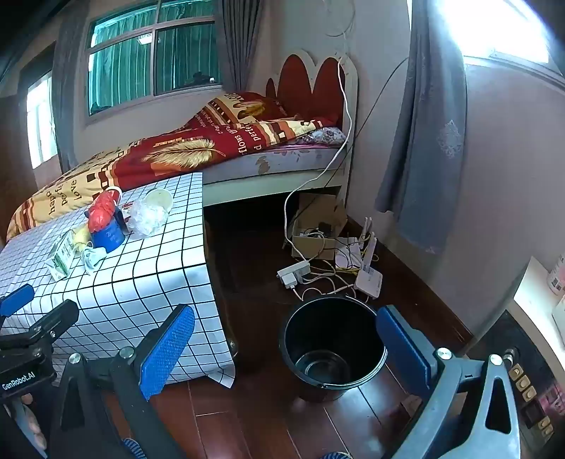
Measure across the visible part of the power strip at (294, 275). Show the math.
True size ≈ 13.3 cm
Endpoints: (280, 281), (310, 269)
Size in pixels = √((310 − 280)² + (281 − 269)²) = 32 px
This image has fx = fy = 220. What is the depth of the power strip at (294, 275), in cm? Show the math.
Depth = focal length × true size / size in pixels = 220 × 13.3 / 32 = 91.4 cm
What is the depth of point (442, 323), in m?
0.64
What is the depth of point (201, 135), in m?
0.93
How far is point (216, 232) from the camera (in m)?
1.17
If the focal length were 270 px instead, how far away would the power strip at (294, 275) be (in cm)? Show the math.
Depth = focal length × true size / size in pixels = 270 × 13.3 / 32 = 112.2 cm
